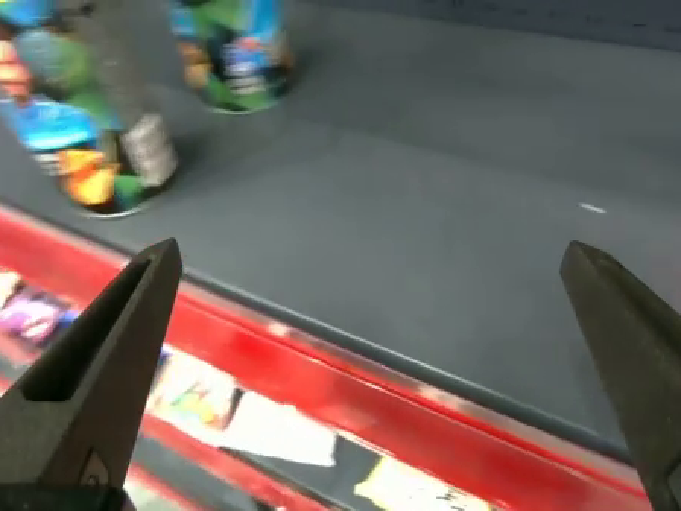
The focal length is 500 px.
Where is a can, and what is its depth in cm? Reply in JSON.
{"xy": [233, 46], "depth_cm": 28.6}
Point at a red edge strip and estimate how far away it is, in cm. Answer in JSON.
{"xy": [543, 484], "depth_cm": 19.0}
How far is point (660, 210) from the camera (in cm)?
24.2
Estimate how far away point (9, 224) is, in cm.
28.8
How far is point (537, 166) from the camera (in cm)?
27.0
